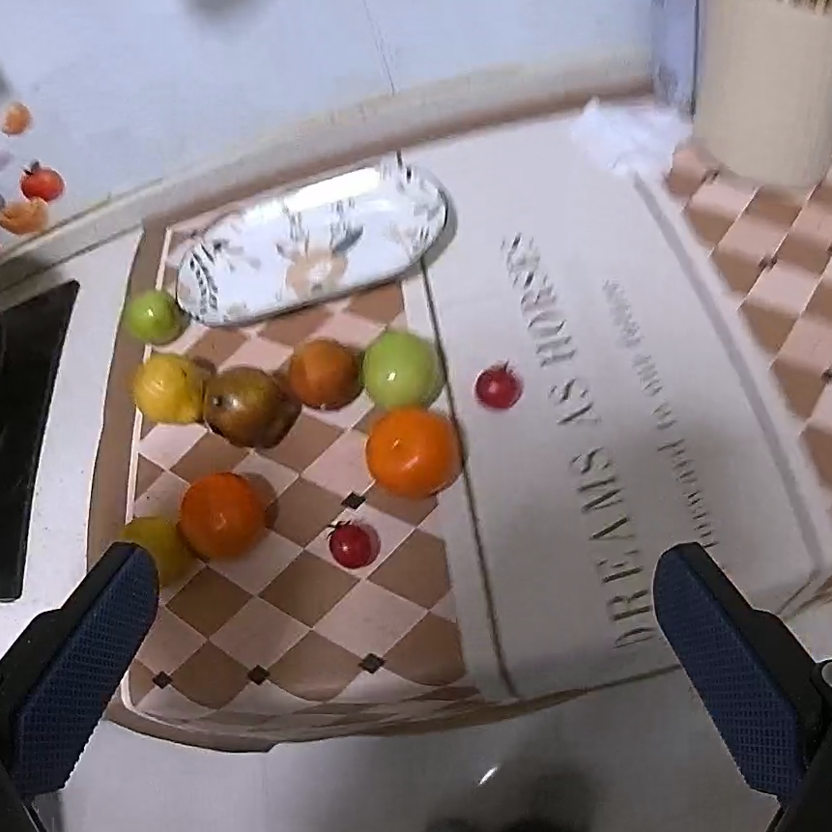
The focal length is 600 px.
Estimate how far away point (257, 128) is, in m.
0.63
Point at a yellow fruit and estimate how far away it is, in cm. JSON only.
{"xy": [170, 385], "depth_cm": 46.9}
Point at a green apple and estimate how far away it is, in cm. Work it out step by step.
Pixel: (401, 371)
Edges: (362, 372), (439, 365)
Size in pixels = √((439 - 362)² + (372 - 365)²) = 77 px
True size ≈ 5.7 cm
Depth = focal length × true size / size in pixels = 600 × 5.7 / 77 = 44.4 cm
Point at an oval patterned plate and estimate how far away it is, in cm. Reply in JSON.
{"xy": [337, 236], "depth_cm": 57.2}
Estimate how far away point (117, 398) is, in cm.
54.3
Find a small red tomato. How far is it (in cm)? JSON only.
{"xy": [498, 388], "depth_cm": 43.0}
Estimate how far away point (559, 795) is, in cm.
86.0
